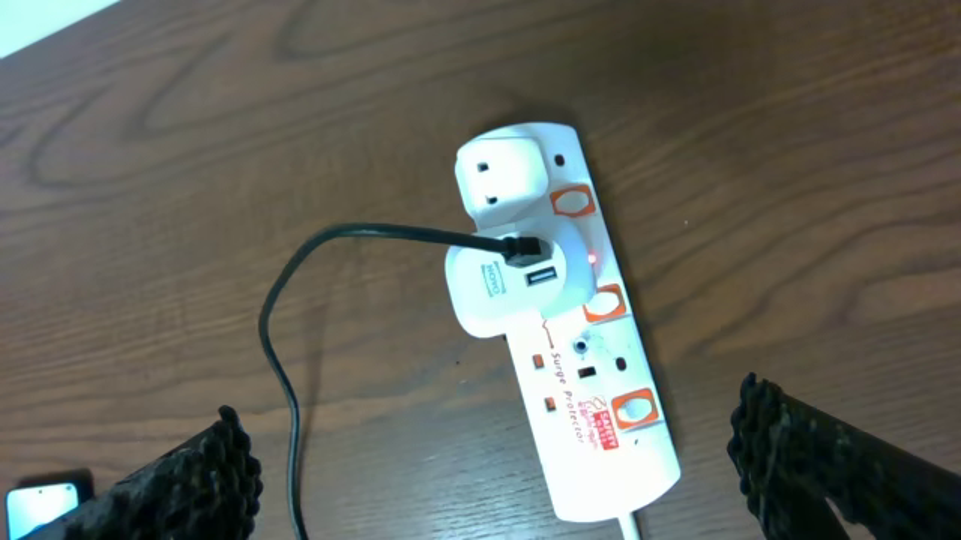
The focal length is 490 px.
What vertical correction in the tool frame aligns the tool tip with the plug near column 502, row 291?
Down by 3.4 centimeters.
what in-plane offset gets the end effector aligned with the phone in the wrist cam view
Left by 32.1 centimeters / down by 23.2 centimeters.
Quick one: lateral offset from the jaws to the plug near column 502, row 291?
Right by 1.2 centimeters.
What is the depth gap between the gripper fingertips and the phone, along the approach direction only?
About 17.6 centimeters.
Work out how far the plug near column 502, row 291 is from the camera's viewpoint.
About 22.9 centimeters.
